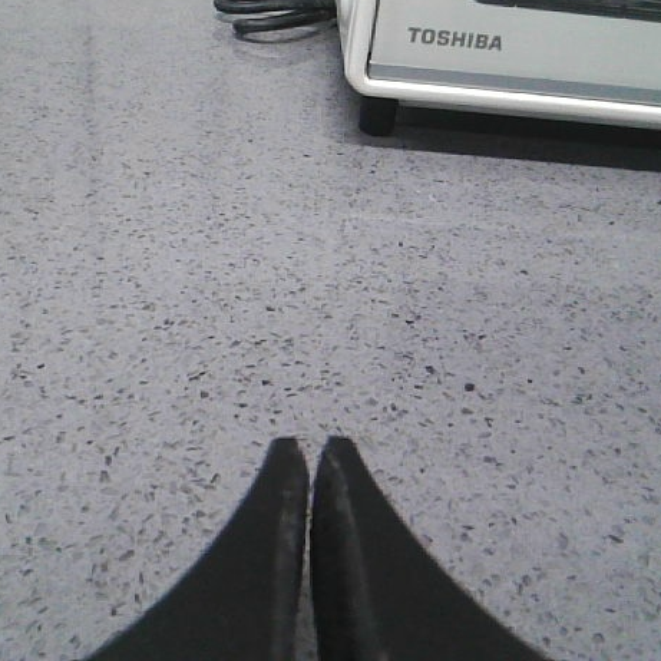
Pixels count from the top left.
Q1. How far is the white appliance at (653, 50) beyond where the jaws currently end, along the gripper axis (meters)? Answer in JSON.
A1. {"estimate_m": 0.212}

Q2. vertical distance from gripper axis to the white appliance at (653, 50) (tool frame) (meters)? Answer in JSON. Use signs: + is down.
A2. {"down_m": -0.060}

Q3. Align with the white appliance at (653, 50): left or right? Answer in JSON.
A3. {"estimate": "right"}

